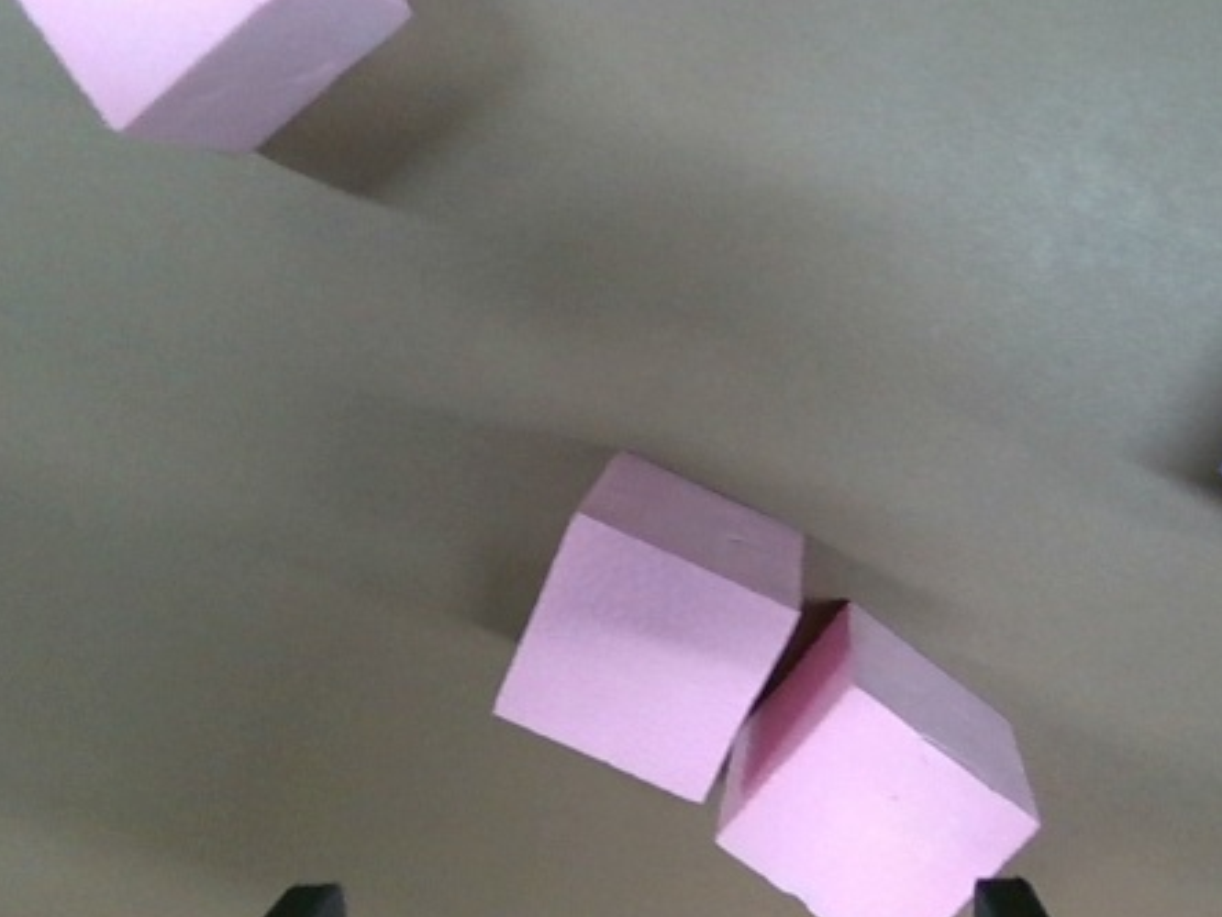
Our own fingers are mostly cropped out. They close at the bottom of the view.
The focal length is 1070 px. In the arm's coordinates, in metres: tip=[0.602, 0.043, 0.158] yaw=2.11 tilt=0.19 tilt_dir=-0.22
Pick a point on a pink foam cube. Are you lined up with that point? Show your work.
Pink foam cube: at (667, 607)
Spot straight below the gripper: (737, 650)
Gap right in the picture ≈ -0.017 m
Gap up in the picture ≈ 0.010 m
Picture right, in the arm's axes = (cos(yaw), sin(yaw)) = (cos(2.11), sin(2.11)) = (-0.513, 0.858)
Picture up, in the arm's axes = (-sin(yaw), cos(yaw)) = (-0.858, -0.513)
Move = gap right · picture right + gap up · picture up = -0.017 · (-0.513, 0.858) + 0.010 · (-0.858, -0.513) = (0.000, -0.020) m
Goal = tip + move = (0.602, 0.043) + (0.000, -0.020) = (0.602, 0.023) m
Distance to move = √(0.000² + (-0.020)²) = 0.02000 m
Lined up (within 0.02 m)? 0.02000 ≥ 0.02, so no
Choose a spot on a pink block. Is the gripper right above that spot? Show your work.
Pink block: at (876, 780)
Spot straight below the gripper: (737, 650)
Gap right in the picture ≈ 0.035 m
Gap up in the picture ≈ -0.036 m
Picture right, in the arm's axes = (cos(yaw), sin(yaw)) = (cos(2.11), sin(2.11)) = (-0.513, 0.858)
Picture up, in the arm's axes = (-sin(yaw), cos(yaw)) = (-0.858, -0.513)
Move = gap right · picture right + gap up · picture up = 0.035 · (-0.513, 0.858) + (-0.036) · (-0.858, -0.513) = (0.013, 0.048) m
Goal = tip + move = (0.602, 0.043) + (0.013, 0.048) = (0.615, 0.091) m
Distance to move = √(0.013² + 0.048²) = 0.050 m
Lined up (within 0.02 m)? 0.050 ≥ 0.02, so no
